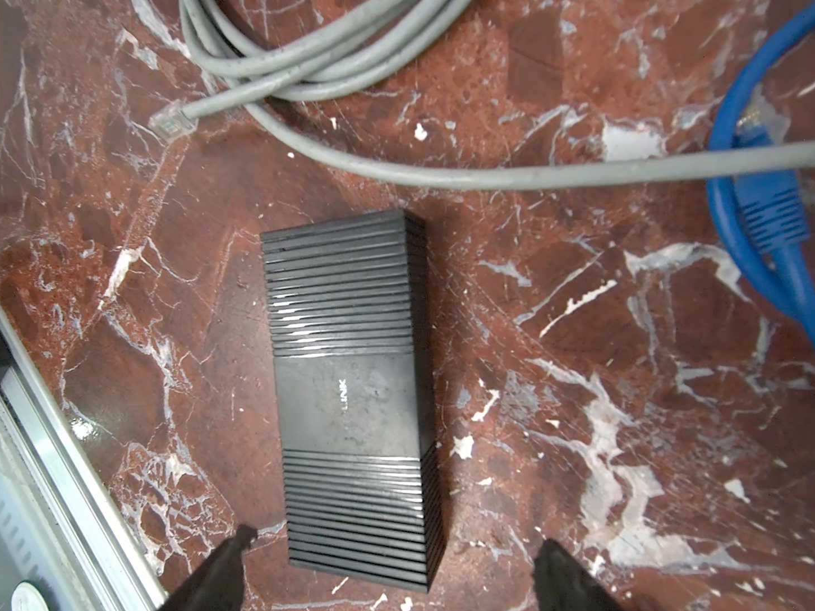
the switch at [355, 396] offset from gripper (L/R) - 1 cm to the left
